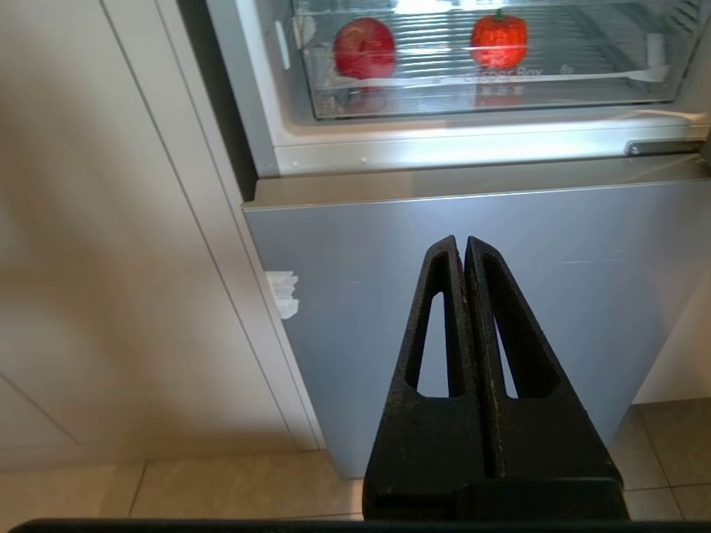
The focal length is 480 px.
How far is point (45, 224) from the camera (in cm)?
62.0
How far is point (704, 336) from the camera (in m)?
0.894
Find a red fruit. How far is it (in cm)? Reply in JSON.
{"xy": [365, 50], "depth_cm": 55.1}
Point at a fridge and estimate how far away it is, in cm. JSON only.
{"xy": [658, 112], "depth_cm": 56.4}
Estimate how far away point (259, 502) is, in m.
1.034
